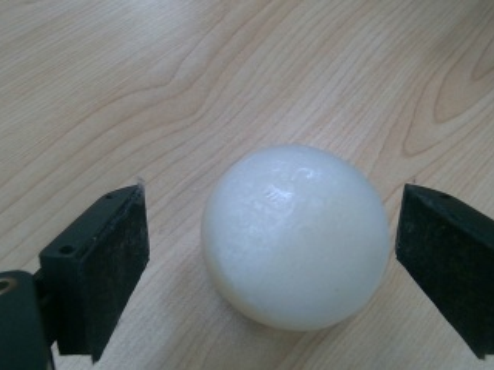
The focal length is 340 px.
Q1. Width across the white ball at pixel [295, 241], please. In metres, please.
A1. I'd estimate 0.061 m.

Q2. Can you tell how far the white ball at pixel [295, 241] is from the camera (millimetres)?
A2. Its depth is about 106 mm.

